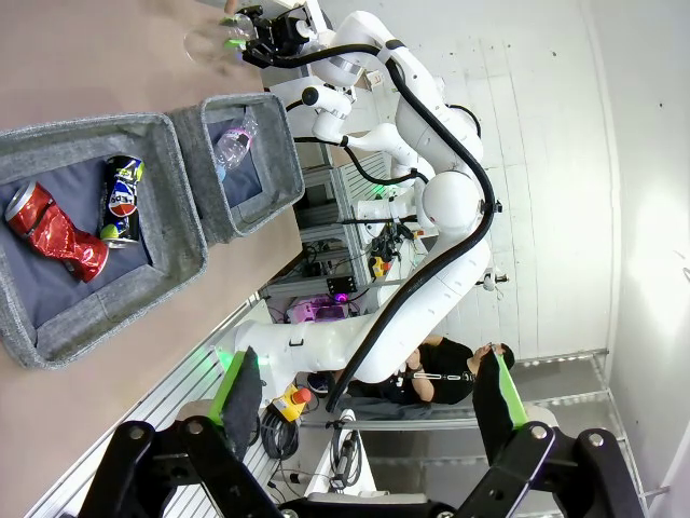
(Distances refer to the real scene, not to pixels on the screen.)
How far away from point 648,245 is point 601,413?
1750 millimetres

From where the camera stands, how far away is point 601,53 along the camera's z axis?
8.849 ft

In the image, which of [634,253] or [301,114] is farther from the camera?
[634,253]

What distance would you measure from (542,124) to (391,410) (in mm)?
2740

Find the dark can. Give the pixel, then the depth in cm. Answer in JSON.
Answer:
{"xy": [122, 200], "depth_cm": 40.7}

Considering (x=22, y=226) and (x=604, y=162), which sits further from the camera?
(x=604, y=162)

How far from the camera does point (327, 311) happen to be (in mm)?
2620

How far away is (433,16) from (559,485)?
380.1cm

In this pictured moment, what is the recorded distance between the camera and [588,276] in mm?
3411

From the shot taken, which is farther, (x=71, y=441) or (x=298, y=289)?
(x=298, y=289)

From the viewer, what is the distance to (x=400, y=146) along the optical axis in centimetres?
149.1

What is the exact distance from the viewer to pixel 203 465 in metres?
0.086

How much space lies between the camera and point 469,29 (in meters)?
2.988

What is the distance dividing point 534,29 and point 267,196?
3.370 metres

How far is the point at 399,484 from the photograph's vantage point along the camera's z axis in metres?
2.996

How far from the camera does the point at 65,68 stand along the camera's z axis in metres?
0.358

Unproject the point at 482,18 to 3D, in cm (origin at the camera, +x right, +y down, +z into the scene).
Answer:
(120.2, -221.2, 292.3)

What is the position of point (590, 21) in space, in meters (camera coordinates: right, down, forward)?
(2.217, -2.234, 2.614)
